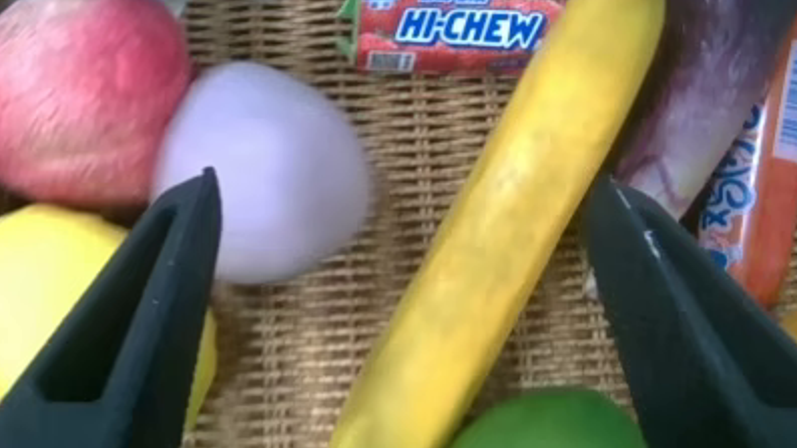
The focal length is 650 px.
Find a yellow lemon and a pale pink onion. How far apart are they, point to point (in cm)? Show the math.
Yellow lemon: at (45, 296), depth: about 16.5 cm
Pale pink onion: at (268, 173), depth: about 18.0 cm
Offset across the image: about 6.4 cm
Depth offset = 18.0 - 16.5 = 1.5 cm
Total distance = sqrt(offset across the image^2 + depth offset^2) = sqrt(6.4^2 + 1.5^2) = 6.6 cm
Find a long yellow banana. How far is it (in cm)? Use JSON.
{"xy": [520, 224], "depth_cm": 19.8}
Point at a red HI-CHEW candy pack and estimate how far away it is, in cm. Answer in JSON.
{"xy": [456, 27], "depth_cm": 22.8}
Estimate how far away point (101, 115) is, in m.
0.173
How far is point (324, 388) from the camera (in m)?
0.222
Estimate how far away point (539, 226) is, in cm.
19.9
